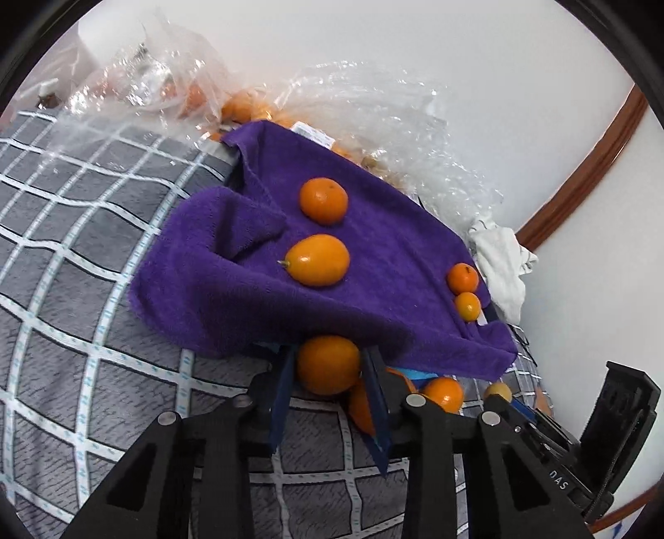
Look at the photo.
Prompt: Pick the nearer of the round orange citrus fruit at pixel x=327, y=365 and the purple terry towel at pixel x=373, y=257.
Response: round orange citrus fruit

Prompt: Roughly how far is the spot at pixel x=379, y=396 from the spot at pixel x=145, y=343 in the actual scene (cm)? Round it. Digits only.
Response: 10

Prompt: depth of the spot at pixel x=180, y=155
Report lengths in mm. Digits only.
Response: 162

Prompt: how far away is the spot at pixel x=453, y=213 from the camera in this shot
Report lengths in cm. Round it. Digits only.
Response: 43

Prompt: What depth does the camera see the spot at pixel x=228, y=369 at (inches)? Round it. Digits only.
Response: 4

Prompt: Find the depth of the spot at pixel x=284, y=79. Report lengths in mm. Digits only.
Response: 264

